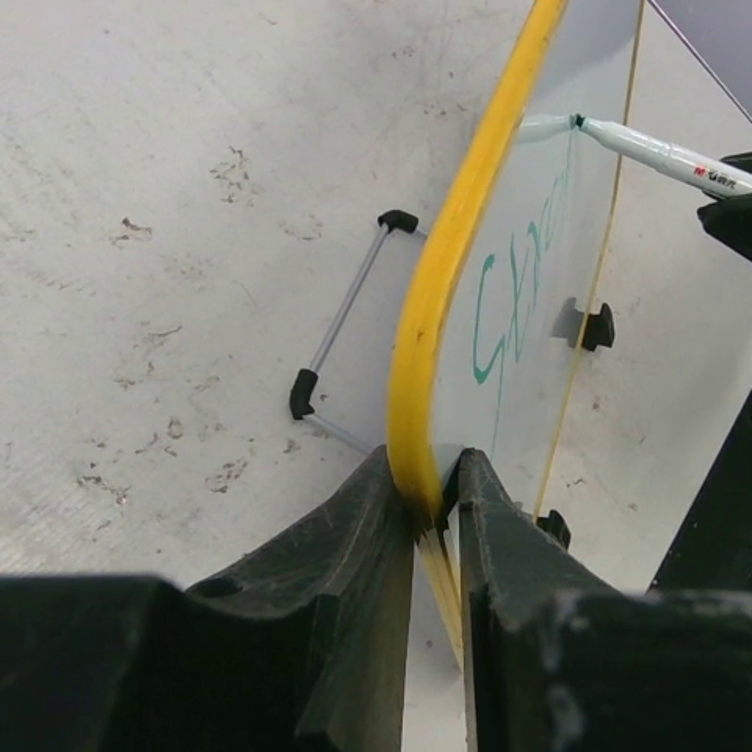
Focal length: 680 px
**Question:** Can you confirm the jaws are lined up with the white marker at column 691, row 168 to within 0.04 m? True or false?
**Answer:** False

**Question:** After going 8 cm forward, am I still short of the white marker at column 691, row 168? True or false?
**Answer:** True

